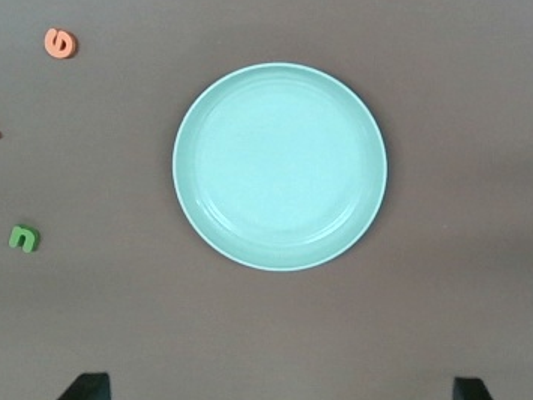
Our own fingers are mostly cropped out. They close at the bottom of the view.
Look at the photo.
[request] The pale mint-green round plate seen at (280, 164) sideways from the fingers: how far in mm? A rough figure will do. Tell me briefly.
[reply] 29 millimeters left or so.
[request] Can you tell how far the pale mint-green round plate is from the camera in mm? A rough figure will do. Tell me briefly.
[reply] Its depth is about 560 millimeters.
